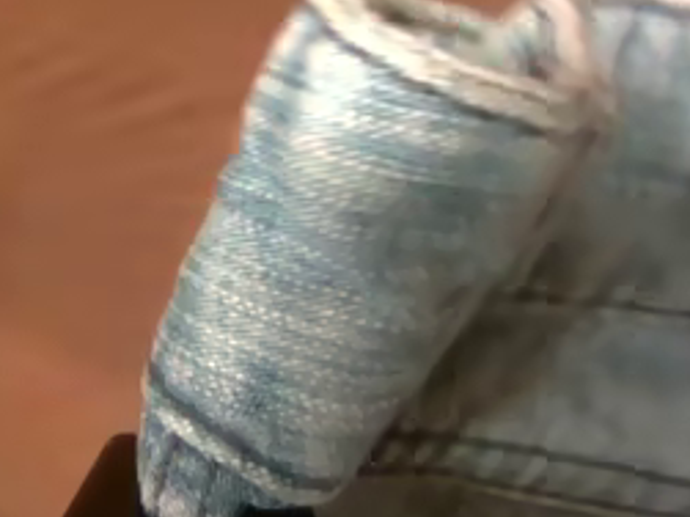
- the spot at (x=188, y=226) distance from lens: 350 millimeters
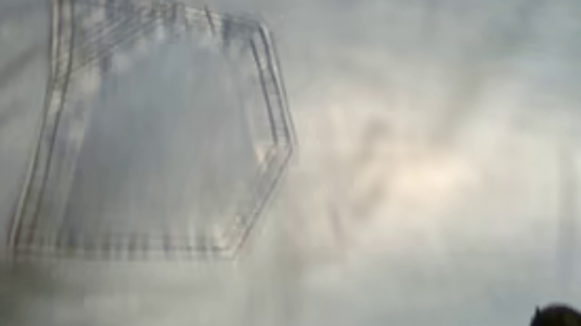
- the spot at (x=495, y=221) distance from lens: 408 millimeters
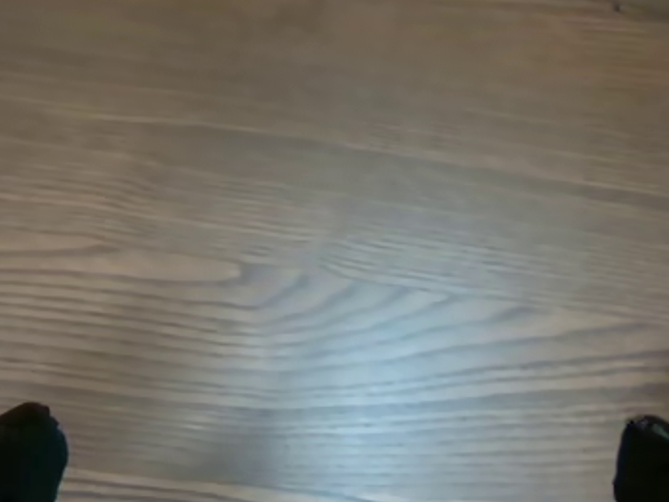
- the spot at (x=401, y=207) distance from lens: 402 millimeters
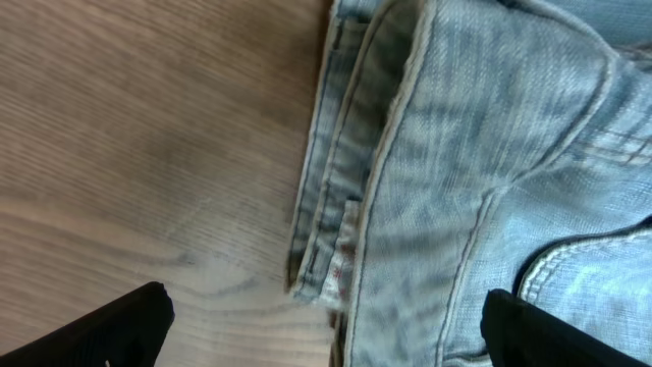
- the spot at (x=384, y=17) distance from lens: 141 millimeters
